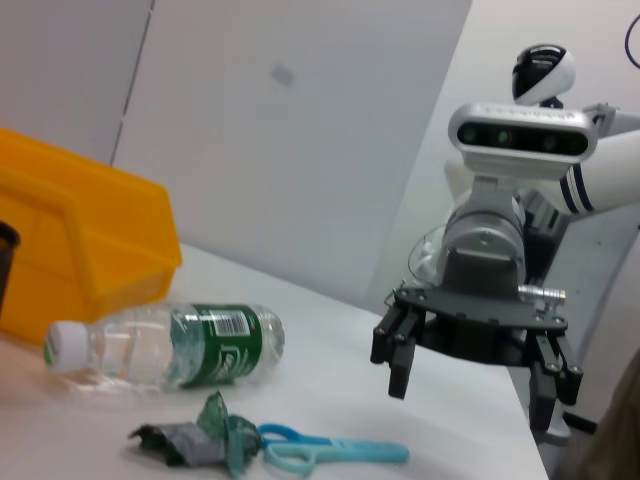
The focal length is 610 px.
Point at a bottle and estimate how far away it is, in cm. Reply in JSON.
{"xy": [170, 348], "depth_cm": 41.6}
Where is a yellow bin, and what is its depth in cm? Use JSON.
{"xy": [81, 241], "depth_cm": 41.1}
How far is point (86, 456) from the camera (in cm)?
34.7
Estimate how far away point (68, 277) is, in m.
0.422
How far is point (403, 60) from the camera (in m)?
0.773
